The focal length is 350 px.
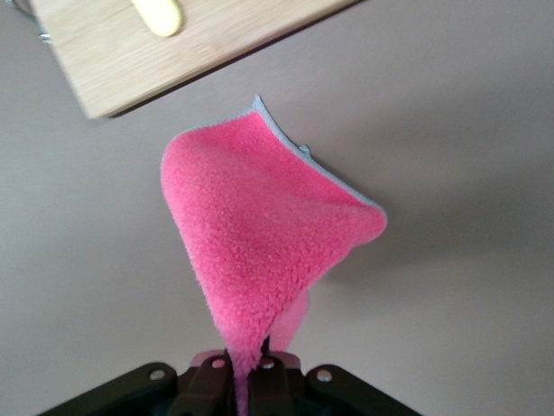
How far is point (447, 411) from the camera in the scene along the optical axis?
306 mm

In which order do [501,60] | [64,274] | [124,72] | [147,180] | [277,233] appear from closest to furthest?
[277,233] < [501,60] < [124,72] < [147,180] < [64,274]

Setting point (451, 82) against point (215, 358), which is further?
point (451, 82)

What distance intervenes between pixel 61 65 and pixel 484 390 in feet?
1.42

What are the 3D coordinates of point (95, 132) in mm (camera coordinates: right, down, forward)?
(-146, -61, 279)

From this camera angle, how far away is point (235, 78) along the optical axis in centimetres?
25.0

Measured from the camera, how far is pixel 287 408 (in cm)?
8.9

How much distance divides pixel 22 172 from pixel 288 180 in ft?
0.81

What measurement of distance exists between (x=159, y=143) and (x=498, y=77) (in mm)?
243

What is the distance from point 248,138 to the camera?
0.23m

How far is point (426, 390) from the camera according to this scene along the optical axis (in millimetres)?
303

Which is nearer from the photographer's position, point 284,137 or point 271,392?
point 271,392

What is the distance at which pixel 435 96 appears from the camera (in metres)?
0.23

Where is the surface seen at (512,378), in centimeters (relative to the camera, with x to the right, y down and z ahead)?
(19.6, 14.2, 28.6)

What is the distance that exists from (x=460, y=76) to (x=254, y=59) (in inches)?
5.42

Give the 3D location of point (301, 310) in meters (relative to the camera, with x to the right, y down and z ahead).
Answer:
(0.017, 0.070, 0.236)

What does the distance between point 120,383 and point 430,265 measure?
0.766 feet

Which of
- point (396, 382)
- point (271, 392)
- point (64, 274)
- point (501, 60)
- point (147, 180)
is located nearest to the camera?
point (271, 392)

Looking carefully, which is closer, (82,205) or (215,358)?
(215,358)

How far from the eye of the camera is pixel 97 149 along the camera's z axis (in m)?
0.28

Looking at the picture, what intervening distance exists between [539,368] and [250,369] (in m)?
0.29

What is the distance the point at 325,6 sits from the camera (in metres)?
0.22

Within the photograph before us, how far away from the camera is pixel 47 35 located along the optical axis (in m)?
0.26
